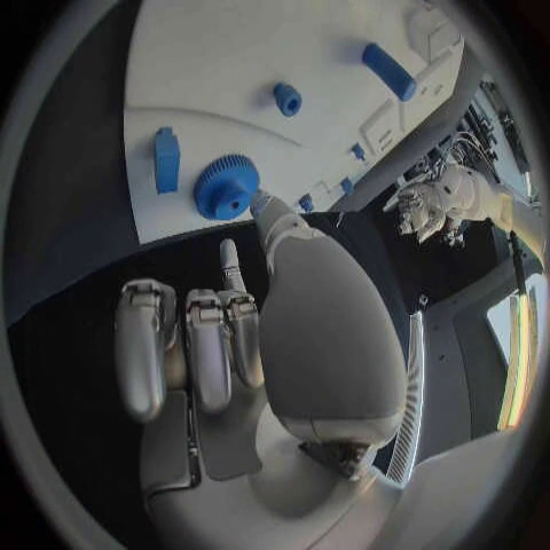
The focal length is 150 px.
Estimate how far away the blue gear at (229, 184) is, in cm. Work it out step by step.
Physical size ≈ 5.9 cm
Opposite edges: (200, 214), (251, 163)
Size in the image = √((251 − 200)² + (214 − 163)²) = 72 px
Distance = focal length × physical size / size in the image = 150 × 5.9 / 72 = 12.3 cm
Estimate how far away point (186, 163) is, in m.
0.089
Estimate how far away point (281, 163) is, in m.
0.145
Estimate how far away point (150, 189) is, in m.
0.085
